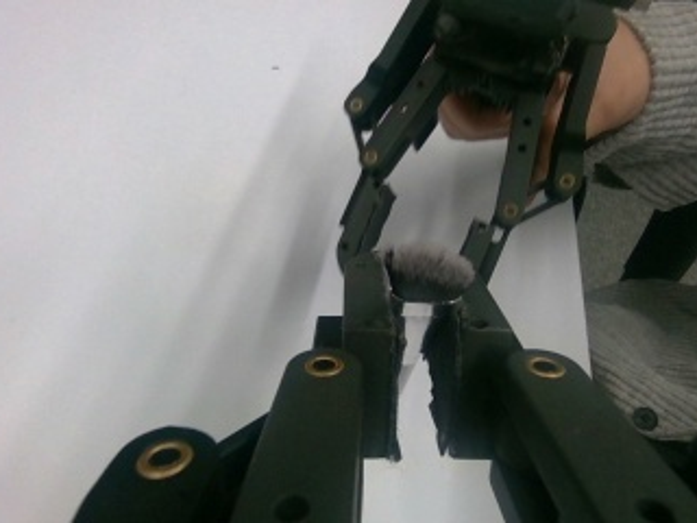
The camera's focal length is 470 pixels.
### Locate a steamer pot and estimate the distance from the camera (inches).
Not in this picture

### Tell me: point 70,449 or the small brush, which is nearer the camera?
small brush

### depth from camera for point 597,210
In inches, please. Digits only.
44.0

